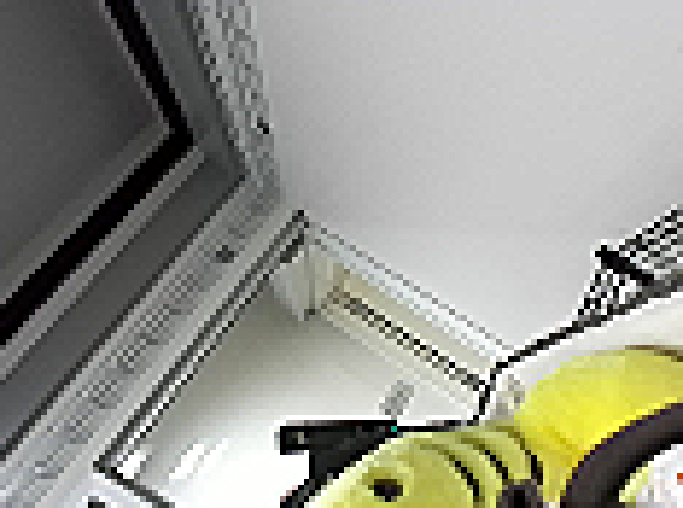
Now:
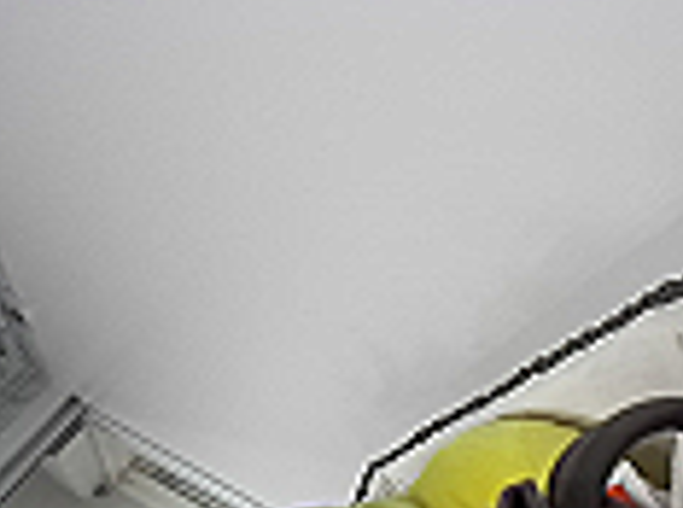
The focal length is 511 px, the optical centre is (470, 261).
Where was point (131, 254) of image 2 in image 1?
[372, 24]
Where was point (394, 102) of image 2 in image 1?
out of view
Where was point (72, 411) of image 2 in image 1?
[296, 227]
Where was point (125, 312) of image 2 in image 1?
[357, 97]
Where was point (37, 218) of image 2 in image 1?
[297, 8]
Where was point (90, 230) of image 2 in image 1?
[340, 7]
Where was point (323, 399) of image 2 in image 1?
[522, 156]
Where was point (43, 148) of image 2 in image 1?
out of view
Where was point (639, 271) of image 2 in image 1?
out of view
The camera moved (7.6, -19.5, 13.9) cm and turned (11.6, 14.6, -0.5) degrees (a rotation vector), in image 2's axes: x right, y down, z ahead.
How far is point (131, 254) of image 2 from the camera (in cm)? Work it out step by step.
Same point in image 1: (372, 24)
Lens distortion: small
With the camera's turn undone = (372, 24) rotated by (-11.6, -14.6, 0.5) degrees = (241, 126)
Disparity in y = 126 - 254 = -128 px
Pixels from centre = 126 - 261 = -135 px
Depth = (focal length * move down - pixels from centre * move ahead) / disparity = (511 * (-19.5) - (-135) * 13.9) / (-128) = (-9964.5 - (-1876.5)) / (-128) = -8088 / (-128) = 63.2 cm
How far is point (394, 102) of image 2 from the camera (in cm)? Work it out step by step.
Same point in image 1: out of view, so can't triangulate
Depth: about 32.3 cm
